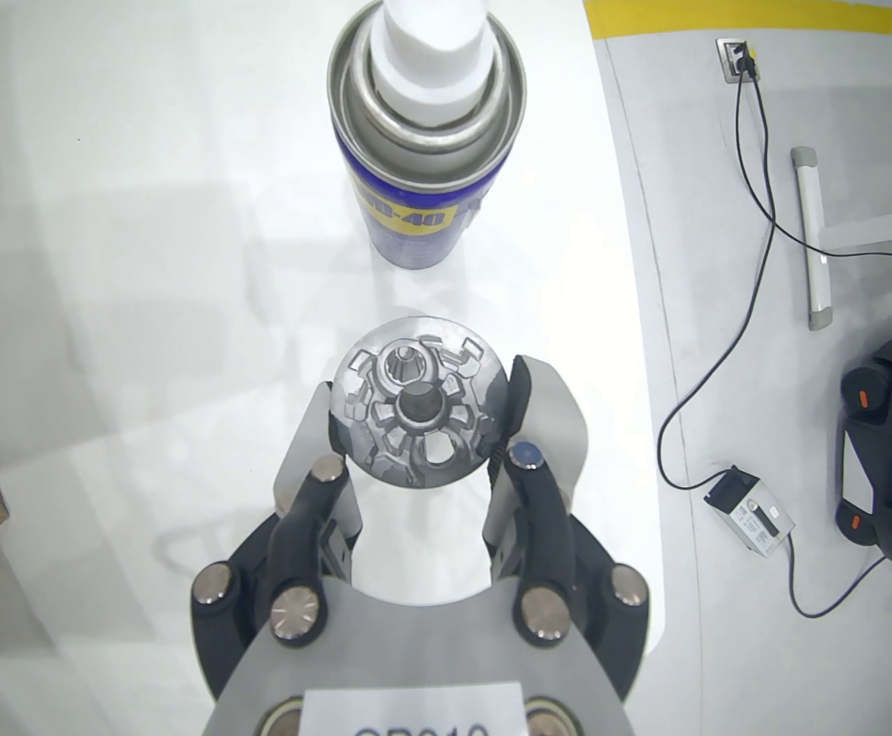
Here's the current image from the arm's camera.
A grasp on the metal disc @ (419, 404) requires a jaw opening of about 0.06 m.
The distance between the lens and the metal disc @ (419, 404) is 0.10 m.
